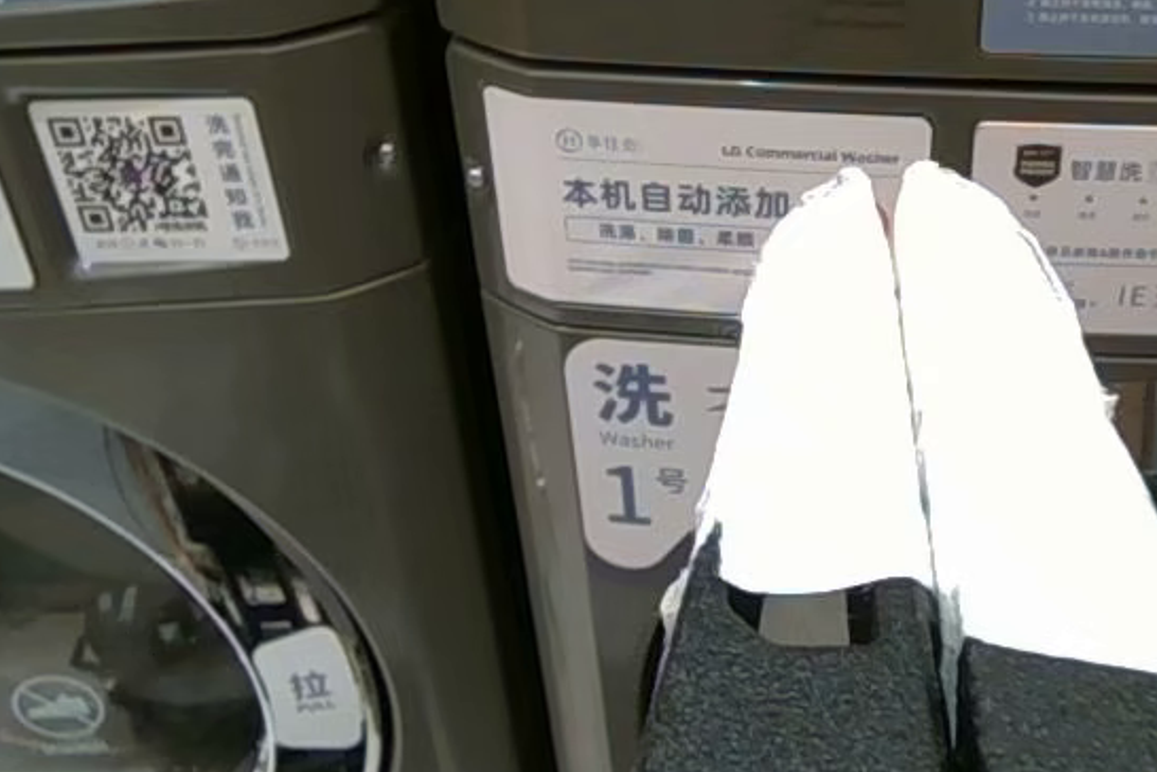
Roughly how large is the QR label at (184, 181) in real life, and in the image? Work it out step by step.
Actual span ~ 9.5 cm
Endpoints: (55, 185), (269, 179)
Span in the image = sqrt((269 - 55)**2 + (185 - 179)**2) = 214 px
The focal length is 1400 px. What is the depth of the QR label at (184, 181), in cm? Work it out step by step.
Distance = focal length * actual span / span in the image = 1400 * 9.5 / 214 = 62.1 cm
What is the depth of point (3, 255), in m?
0.643
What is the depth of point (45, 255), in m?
0.645
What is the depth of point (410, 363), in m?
0.717
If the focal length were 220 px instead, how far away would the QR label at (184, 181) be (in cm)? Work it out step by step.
Distance = focal length * actual span / span in the image = 220 * 9.5 / 214 = 9.8 cm
